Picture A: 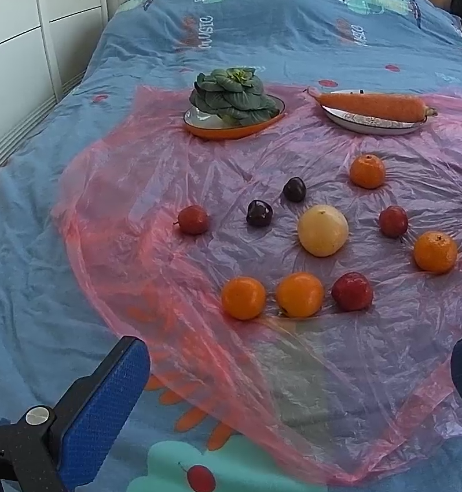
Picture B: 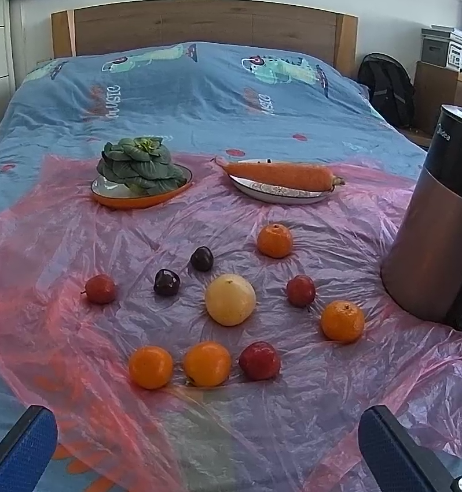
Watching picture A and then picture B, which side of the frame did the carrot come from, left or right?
right
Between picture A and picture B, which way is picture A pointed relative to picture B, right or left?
left
